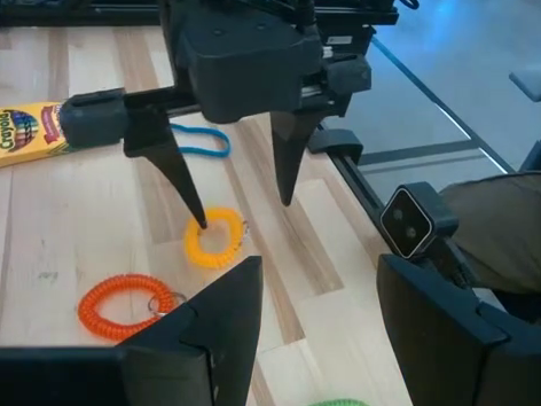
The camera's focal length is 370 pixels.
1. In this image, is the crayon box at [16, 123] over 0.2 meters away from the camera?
Yes
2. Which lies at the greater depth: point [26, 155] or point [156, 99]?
Point [26, 155]
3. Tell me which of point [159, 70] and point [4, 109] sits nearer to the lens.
Point [4, 109]
